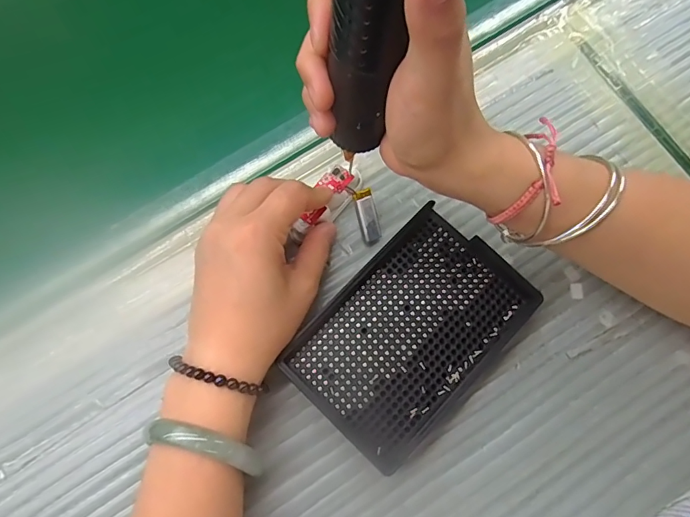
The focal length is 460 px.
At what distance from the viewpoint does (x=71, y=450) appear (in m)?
0.27

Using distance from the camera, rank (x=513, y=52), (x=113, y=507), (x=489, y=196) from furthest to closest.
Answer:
(x=513, y=52) > (x=113, y=507) > (x=489, y=196)

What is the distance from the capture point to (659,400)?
28.5cm

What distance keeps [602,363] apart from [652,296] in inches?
2.08

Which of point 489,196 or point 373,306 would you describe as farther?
point 373,306

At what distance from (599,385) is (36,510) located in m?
0.34

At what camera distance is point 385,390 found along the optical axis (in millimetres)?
269

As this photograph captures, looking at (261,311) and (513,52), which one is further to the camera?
(513,52)

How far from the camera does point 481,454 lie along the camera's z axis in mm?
274

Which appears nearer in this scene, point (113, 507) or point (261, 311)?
point (261, 311)

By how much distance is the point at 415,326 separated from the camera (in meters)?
0.28

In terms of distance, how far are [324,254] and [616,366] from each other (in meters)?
0.20

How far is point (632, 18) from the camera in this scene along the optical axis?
355 mm

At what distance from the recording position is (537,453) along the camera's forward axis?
0.902 feet

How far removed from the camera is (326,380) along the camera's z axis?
270mm

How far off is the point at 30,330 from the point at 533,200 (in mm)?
300

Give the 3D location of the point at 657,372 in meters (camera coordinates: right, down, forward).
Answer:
(0.196, 0.071, 0.288)

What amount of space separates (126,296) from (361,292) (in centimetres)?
15.1

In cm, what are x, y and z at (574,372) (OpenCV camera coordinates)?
(14.4, 7.2, 28.8)

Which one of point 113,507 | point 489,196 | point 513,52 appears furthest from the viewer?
point 513,52

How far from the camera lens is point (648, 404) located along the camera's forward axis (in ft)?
0.94

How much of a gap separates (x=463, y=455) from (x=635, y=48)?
32.2 cm

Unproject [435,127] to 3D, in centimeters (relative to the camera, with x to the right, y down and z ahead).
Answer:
(3.7, -5.3, 18.6)
